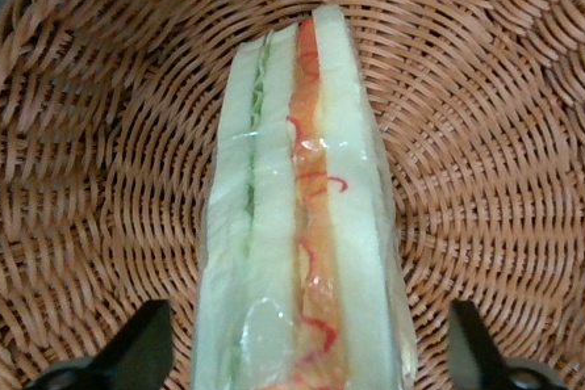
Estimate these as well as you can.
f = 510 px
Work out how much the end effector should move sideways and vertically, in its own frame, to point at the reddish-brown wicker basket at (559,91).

right: 100 mm, up: 67 mm

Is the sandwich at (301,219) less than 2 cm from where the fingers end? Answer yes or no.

no

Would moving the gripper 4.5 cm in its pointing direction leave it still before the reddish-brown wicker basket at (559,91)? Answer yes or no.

yes

